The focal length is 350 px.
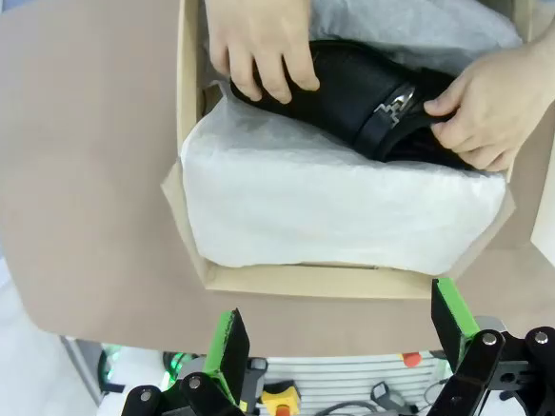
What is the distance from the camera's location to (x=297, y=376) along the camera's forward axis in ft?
2.493

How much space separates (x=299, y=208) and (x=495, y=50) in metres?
0.254

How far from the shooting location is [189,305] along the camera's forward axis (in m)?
0.523

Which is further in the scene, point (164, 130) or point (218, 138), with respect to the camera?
point (164, 130)

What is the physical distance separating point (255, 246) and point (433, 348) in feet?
1.296

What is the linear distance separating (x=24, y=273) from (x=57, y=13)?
46.3 centimetres

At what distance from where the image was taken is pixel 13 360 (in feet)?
3.900

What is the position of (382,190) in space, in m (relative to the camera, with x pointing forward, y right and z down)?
(0.320, 0.100, -0.017)

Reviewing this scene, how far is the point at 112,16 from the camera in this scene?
0.361 meters

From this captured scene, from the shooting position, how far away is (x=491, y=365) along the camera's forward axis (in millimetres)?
73

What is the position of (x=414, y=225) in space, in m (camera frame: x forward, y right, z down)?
(0.367, 0.153, 0.019)

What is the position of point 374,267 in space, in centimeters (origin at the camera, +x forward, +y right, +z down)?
(47.3, 13.8, 8.4)

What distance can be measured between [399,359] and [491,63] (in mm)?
700

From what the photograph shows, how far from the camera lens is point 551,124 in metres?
0.382

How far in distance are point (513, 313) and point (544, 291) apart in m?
0.074

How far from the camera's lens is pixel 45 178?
1.475 feet

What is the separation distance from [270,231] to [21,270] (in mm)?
510

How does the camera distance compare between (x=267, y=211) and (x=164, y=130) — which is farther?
(x=164, y=130)

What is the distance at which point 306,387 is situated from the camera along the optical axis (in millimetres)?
774

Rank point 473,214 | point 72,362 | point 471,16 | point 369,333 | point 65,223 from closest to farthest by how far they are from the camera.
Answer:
point 471,16, point 473,214, point 65,223, point 369,333, point 72,362

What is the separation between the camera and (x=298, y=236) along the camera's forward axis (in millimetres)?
392

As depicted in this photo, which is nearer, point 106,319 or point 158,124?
point 158,124

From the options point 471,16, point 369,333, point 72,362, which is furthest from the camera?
point 72,362
